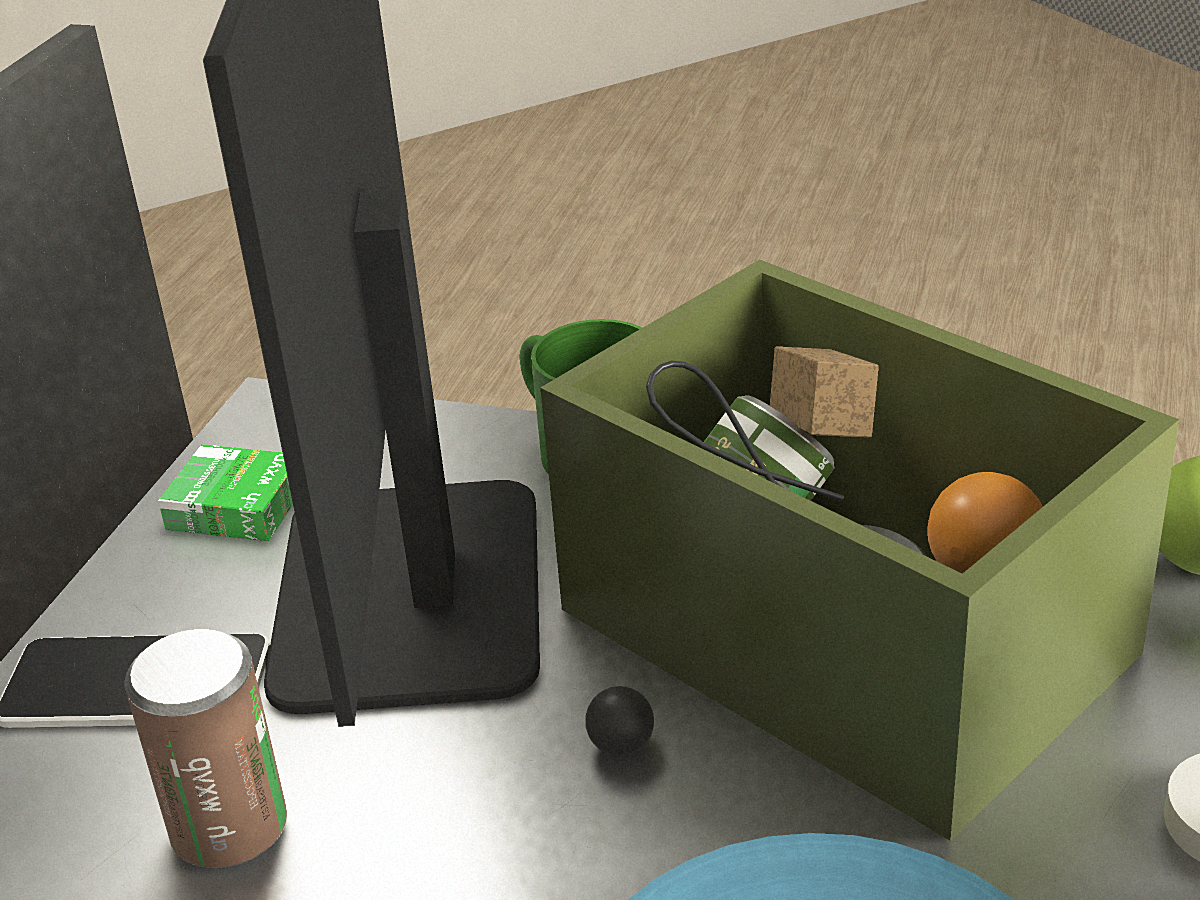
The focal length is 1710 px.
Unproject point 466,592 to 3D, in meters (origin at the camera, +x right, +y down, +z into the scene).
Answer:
(-0.087, 0.092, 1.109)

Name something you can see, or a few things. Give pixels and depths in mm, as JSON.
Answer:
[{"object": "monitor", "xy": [358, 385], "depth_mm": 928}, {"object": "box", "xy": [824, 391], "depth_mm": 993}]

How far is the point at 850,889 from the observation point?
88.6 cm

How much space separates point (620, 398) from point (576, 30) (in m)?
3.188

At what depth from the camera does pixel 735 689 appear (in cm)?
100.4

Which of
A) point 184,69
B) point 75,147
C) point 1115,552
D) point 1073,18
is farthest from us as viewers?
point 1073,18

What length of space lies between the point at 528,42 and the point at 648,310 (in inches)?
41.68

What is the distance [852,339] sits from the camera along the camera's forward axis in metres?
1.074

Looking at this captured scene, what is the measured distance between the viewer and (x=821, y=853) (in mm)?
900

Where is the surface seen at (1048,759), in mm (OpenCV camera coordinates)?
(254, 175, 969)

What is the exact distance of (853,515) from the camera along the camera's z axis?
1148 millimetres

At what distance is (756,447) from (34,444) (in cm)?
54.0

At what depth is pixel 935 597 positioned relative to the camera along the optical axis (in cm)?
84.5

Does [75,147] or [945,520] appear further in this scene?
[75,147]

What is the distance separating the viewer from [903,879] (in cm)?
88.4

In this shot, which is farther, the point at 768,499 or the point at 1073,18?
the point at 1073,18

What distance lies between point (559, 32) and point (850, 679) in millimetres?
3341

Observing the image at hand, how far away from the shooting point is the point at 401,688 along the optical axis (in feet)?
3.401
